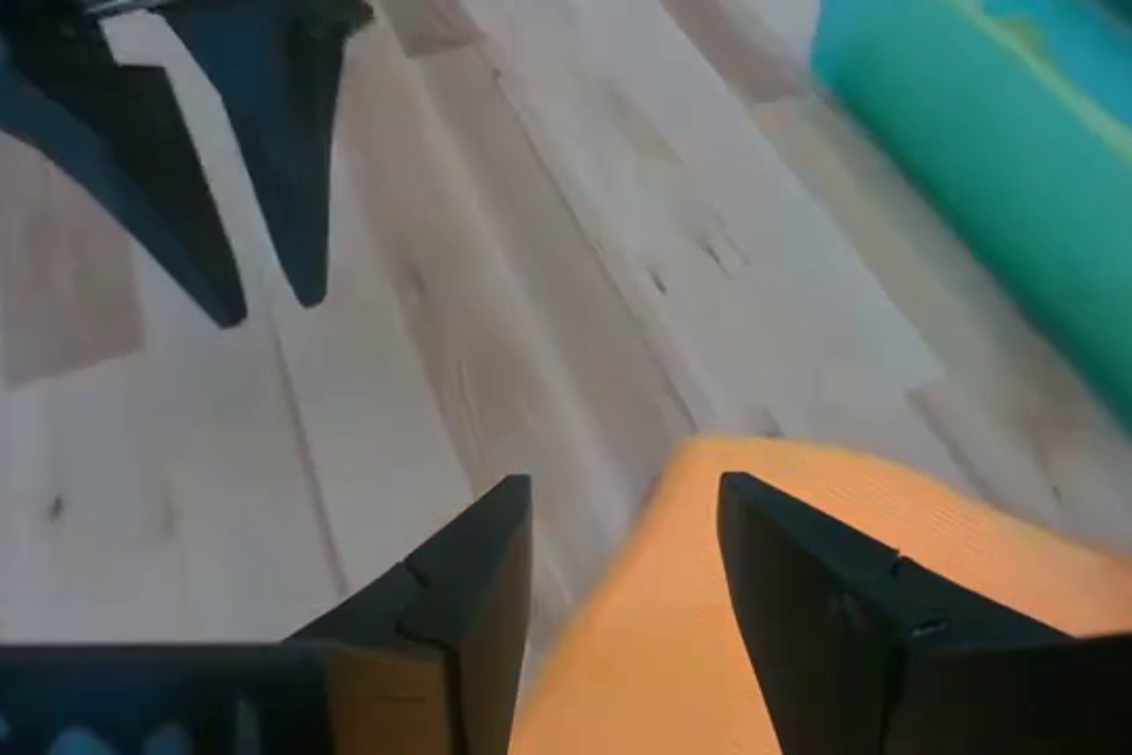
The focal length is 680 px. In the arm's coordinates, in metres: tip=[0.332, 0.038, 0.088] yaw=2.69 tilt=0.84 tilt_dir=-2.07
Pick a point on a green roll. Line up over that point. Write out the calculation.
Green roll: at (1086, 219)
Where the gripper would land: (578, 606)
Error right in the image ≈ 0.173 m
Error up in the image ≈ 0.123 m
Image right, in the arm's axes = (cos(yaw), sin(yaw)) = (cos(2.69), sin(2.69)) = (-0.900, 0.436)
Image up, in the arm's axes = (-sin(yaw), cos(yaw)) = (-0.436, -0.900)
Move = error right × image right + error up × image up = 0.173 × (-0.900, 0.436) + 0.123 × (-0.436, -0.900) = (-0.209, -0.035) m
Target = tip + move = (0.332, 0.038) + (-0.209, -0.035) = (0.123, 0.003) m
Length of the move = √((-0.209)² + (-0.035)²) = 0.212 m
Lined up to begin with (within 0.02 m)? 0.212 ≥ 0.02, so no
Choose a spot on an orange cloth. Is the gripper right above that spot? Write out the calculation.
Orange cloth: at (648, 688)
Where the gripper would land: (578, 606)
Error right in the image ≈ 0.019 m
Error up in the image ≈ -0.022 m
Image right, in the arm's axes = (cos(yaw), sin(yaw)) = (cos(2.69), sin(2.69)) = (-0.900, 0.436)
Image up, in the arm's axes = (-sin(yaw), cos(yaw)) = (-0.436, -0.900)
Move = error right × image right + error up × image up = 0.019 × (-0.900, 0.436) + (-0.022) × (-0.436, -0.900) = (-0.008, 0.028) m
Target = tip + move = (0.332, 0.038) + (-0.008, 0.028) = (0.324, 0.066) m
Length of the move = √((-0.008)² + 0.028²) = 0.029 m
Lined up (within 0.02 m)? 0.029 ≥ 0.02, so no
